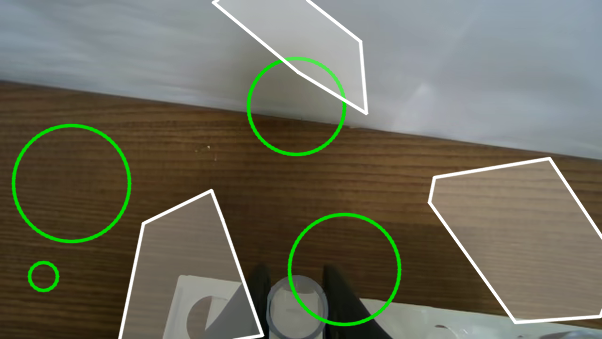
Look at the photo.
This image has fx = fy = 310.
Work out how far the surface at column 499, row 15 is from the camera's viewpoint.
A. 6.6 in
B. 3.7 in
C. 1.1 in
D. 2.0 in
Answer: A
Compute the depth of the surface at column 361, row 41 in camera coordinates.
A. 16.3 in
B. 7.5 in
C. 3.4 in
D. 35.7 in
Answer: B
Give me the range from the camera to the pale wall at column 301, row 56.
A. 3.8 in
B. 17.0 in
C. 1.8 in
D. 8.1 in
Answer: D
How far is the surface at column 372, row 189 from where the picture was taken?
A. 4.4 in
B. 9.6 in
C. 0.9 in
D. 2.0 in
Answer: B
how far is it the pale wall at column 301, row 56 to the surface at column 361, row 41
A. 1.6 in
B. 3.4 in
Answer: A
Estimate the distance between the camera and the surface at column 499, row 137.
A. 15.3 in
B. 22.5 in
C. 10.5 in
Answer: C
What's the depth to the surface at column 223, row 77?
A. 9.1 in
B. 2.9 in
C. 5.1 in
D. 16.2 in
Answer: A
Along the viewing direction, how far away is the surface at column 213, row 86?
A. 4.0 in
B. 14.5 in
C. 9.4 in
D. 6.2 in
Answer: C
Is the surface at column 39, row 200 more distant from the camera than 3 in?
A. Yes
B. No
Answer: A
